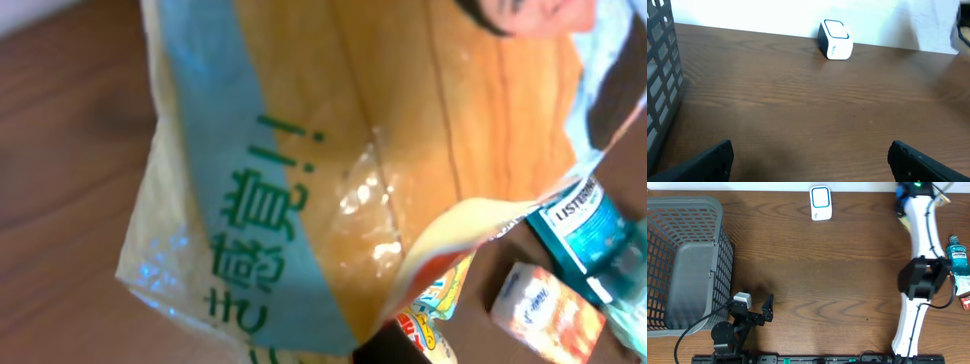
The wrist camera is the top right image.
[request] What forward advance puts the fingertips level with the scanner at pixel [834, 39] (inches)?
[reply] 16.7 inches
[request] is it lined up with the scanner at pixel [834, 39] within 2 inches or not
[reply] no
